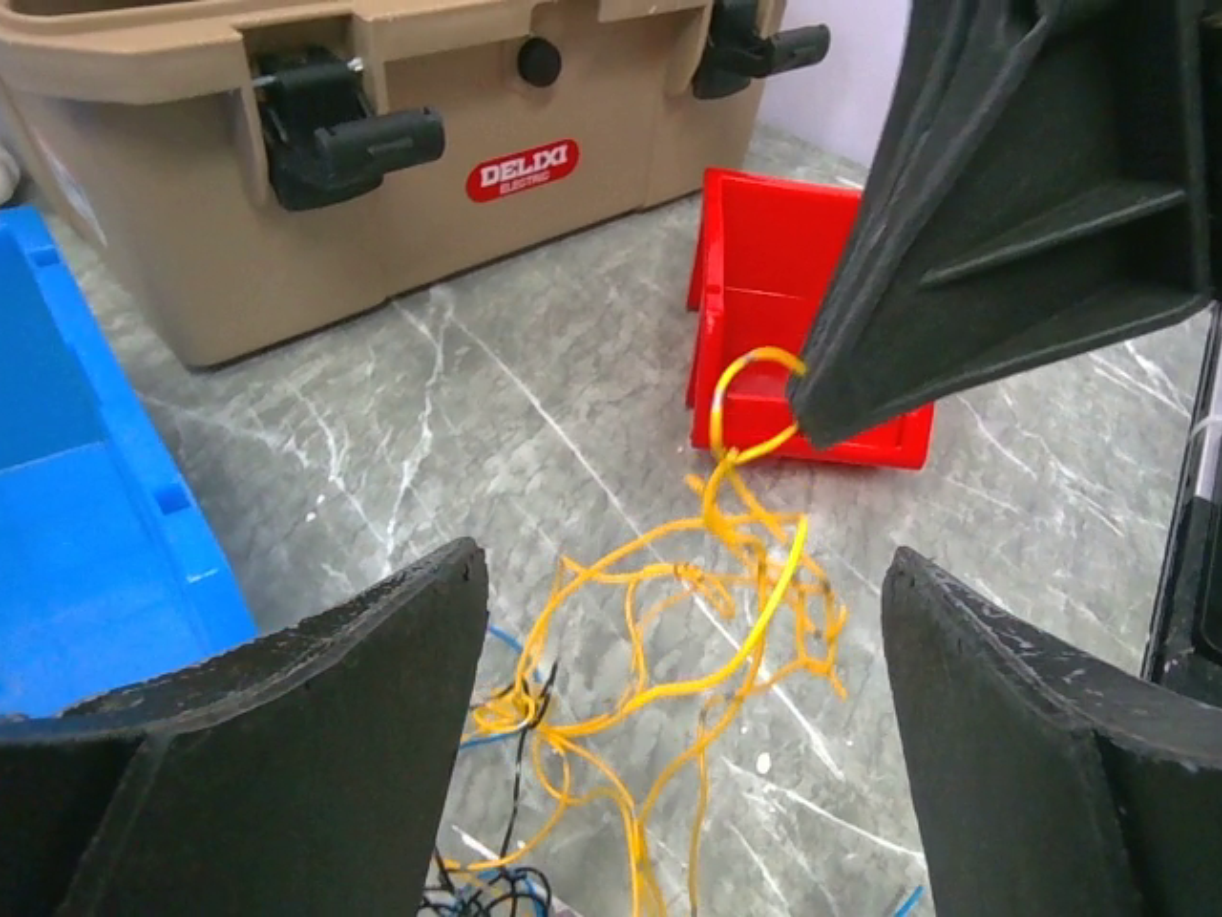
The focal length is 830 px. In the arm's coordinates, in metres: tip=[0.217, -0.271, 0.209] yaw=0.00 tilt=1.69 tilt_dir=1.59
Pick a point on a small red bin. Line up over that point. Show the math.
Small red bin: pixel (779, 306)
Going straight down, the gripper lands at: (614, 916)
Error right in the image ≈ 0.071 m
Error up in the image ≈ 0.361 m
Image right, in the arm's axes = (cos(yaw), sin(yaw)) = (cos(0.00), sin(0.00)) = (1.000, 0.000)
Image up, in the arm's axes = (-sin(yaw), cos(yaw)) = (0.000, 1.000)
Move = error right · image right + error up · image up = 0.071 · (1.000, 0.000) + 0.361 · (0.000, 1.000) = (0.071, 0.361) m
Target = tip + move = (0.217, -0.271) + (0.071, 0.361) = (0.288, 0.090) m
Length of the move = √(0.071² + 0.361²) = 0.368 m
Lined up before moving (within 0.02 m)? 0.368 ≥ 0.02, so no
